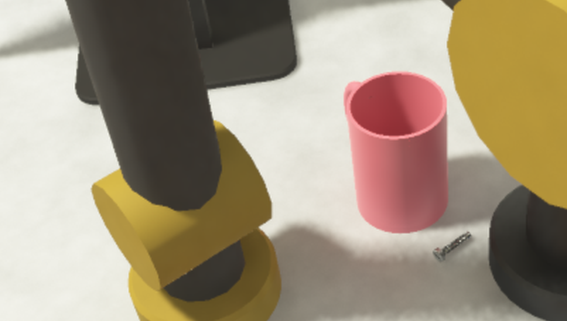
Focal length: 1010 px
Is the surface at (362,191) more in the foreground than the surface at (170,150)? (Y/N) N
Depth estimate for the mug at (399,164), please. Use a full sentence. By my estimate, the mug at (399,164) is 775 millimetres from the camera.
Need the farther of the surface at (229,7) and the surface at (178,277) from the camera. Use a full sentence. In terms of distance to the camera, between the surface at (229,7) and the surface at (178,277) the larger belongs to the surface at (229,7).
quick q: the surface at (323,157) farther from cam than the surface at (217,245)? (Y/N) Y
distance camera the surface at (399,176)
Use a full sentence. From the lens, the surface at (399,176) is about 783 millimetres away.
